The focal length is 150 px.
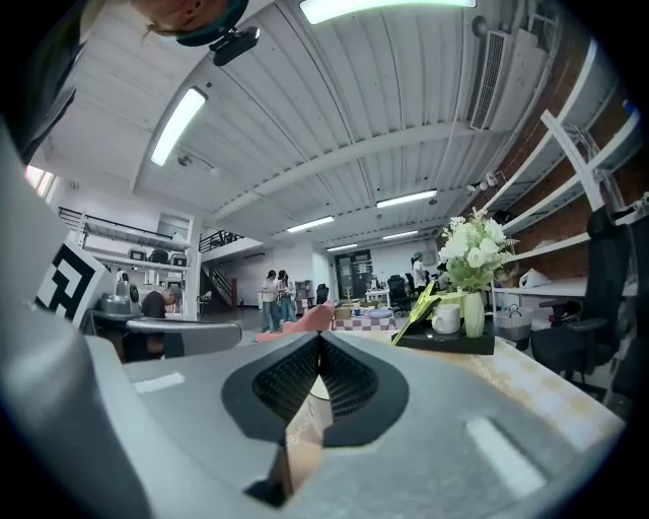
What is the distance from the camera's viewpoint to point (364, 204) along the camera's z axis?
3.510 m

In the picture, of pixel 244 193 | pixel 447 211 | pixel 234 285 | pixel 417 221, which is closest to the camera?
pixel 244 193

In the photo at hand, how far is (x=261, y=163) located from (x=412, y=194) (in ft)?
8.839

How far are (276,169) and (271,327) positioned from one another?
3227mm

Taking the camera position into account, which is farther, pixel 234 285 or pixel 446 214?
pixel 234 285

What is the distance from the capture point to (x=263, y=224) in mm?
4123

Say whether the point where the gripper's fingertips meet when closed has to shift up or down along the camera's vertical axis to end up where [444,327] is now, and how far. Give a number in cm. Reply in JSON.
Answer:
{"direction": "down", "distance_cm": 17.8}

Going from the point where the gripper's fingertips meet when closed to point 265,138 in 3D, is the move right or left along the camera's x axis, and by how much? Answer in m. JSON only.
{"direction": "left", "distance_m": 0.734}

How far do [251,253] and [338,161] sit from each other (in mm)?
4602

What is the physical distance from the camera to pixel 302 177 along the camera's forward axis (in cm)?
225.1

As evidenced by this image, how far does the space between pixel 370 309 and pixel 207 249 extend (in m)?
6.282

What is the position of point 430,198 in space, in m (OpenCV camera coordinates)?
(2.637, -1.396, 3.130)

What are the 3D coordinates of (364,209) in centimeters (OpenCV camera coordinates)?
(108.0, -117.1, 369.6)

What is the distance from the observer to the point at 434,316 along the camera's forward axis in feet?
1.359

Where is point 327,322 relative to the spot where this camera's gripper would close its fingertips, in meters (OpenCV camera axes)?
(0.055, 0.550, 1.198)

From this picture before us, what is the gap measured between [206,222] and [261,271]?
2492 mm

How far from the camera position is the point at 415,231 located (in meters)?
4.455

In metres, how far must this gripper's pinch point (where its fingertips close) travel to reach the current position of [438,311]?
0.511

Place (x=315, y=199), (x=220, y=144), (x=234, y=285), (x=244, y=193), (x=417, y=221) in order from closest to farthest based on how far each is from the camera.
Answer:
(x=220, y=144) → (x=244, y=193) → (x=315, y=199) → (x=417, y=221) → (x=234, y=285)

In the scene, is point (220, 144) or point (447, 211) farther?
point (447, 211)

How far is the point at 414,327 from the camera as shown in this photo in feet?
1.628

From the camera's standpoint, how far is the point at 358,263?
4969 mm

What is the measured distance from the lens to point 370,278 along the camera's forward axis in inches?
188.57

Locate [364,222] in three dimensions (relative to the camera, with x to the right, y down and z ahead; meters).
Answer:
(1.282, -0.994, 4.430)

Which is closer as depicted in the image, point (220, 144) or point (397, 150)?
point (220, 144)

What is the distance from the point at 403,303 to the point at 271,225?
4326 mm

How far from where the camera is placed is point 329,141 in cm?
180.7
